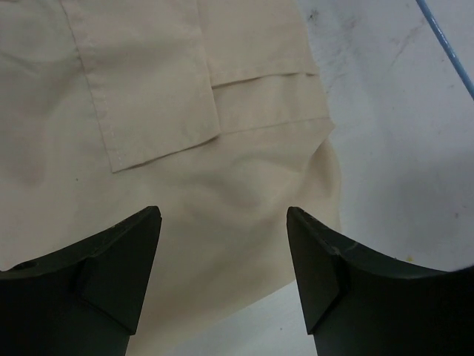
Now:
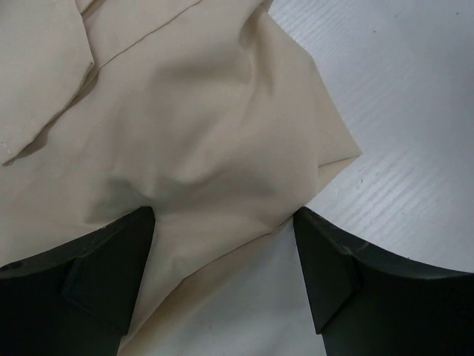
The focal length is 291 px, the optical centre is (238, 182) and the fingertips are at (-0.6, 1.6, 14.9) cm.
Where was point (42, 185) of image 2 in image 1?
[134, 194]
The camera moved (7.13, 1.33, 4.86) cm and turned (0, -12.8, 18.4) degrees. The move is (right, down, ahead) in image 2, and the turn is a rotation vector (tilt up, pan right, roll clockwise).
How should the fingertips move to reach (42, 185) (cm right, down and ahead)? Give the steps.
Match in image 1: (134, 194)
Lens distortion: small
Without the rotation = (134, 194) rotated by (0, 12.8, -18.4) degrees = (210, 214)
Disparity in x = 210 - 42 = 168 px
Pixels from centre = 210 - 238 = -28 px
Depth = (focal length * move right - pixels from centre * move ahead) / disparity = (291 * 7.13 - (-28) * 4.86) / 168 = (2074.83 - (-136.08)) / 168 = 2210.91 / 168 = 13.2 cm
Right of the camera = (x - centre x) * depth / focal length = (42 - 238) * 13.2 / 291 = -8.9 cm
Down from the camera = (y - centre y) * depth / focal length = (185 - 182) * 13.2 / 291 = 0.1 cm
Offset = (right, down, depth) - fingertips = (-8.9, 0.1, 13.2) - (-0.6, 1.6, 14.9) = (-8.3, -1.5, -1.7) cm
Would closing now pinch that exact spot? no
